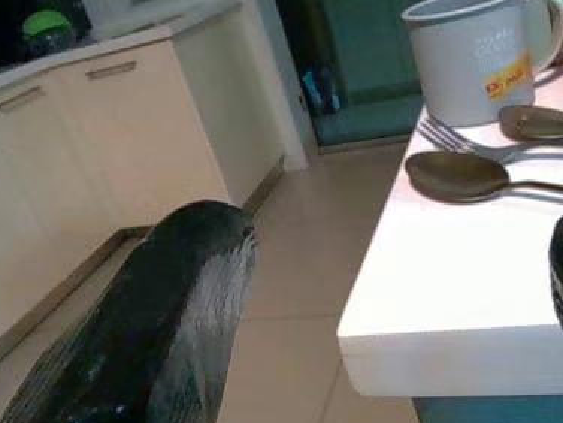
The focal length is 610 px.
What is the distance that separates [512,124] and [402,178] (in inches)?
2.98

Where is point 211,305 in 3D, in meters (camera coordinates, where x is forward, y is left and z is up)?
(0.083, 0.009, -0.012)

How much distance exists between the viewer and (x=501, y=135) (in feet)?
1.18

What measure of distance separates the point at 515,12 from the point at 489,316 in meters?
0.22

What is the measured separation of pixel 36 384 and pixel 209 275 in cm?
2.4

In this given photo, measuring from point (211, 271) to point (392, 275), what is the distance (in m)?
0.20

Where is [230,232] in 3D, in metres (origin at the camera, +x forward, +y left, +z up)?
(0.093, 0.007, -0.003)

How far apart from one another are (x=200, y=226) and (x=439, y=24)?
0.32 metres

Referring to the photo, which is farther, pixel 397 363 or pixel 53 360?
pixel 397 363

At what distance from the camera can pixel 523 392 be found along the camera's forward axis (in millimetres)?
227

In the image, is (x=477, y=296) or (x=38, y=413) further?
(x=477, y=296)

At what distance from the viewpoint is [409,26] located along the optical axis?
38.5 cm

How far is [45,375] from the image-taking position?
0.07m

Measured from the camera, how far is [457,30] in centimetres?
36.1

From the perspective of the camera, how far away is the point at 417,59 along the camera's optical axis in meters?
0.39

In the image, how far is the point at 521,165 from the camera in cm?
31.5

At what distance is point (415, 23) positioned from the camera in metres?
0.38

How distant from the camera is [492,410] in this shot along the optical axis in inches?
10.08

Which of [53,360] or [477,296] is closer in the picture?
[53,360]

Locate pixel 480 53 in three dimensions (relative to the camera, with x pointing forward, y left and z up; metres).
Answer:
(0.363, -0.124, 0.099)

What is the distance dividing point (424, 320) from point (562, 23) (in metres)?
0.28
